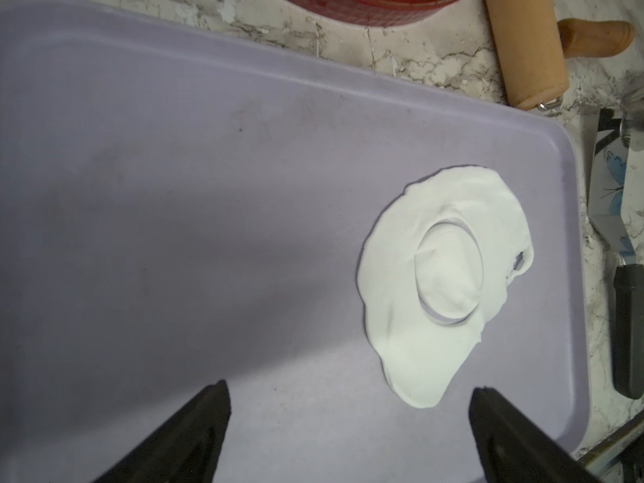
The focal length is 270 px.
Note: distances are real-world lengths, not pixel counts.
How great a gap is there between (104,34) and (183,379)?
0.153m

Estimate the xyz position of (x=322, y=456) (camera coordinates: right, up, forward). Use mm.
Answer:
(1, -116, 155)

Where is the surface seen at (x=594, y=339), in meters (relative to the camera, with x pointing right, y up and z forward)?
(0.272, -0.091, 0.242)

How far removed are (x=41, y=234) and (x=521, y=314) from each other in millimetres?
301

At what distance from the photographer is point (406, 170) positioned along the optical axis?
0.182m

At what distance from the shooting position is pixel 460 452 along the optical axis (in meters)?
0.183

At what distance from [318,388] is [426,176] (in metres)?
0.148

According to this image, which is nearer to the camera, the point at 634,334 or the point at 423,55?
the point at 423,55

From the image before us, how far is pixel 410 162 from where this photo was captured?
0.184m

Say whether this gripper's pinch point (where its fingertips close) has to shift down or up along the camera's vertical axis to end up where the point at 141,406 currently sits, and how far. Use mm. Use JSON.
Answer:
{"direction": "down", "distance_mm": 19}

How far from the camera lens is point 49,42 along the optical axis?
13.0 cm

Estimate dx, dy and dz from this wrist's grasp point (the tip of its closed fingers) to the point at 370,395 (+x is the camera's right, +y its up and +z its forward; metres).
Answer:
(0.021, -0.038, 0.072)

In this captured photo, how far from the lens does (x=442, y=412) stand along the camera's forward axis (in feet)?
0.592

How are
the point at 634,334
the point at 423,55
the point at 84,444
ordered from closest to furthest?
1. the point at 84,444
2. the point at 423,55
3. the point at 634,334

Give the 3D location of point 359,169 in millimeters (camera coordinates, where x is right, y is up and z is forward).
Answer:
(25, 43, 172)

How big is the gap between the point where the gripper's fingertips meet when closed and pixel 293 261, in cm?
7.9

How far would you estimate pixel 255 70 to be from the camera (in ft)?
0.507

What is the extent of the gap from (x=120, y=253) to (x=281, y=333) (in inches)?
3.30

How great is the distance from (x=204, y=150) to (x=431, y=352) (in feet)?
0.590

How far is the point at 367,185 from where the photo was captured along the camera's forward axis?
6.80 inches

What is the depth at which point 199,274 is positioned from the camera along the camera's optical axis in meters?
0.142

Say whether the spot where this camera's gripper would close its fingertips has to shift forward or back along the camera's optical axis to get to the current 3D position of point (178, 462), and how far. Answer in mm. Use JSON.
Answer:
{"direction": "back", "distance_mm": 18}

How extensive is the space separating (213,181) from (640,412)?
1.526 feet

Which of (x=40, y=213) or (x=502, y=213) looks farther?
(x=502, y=213)

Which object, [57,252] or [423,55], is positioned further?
[423,55]

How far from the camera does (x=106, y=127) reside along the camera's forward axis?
13.5 cm

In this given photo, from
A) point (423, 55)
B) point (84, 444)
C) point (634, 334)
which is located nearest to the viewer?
point (84, 444)
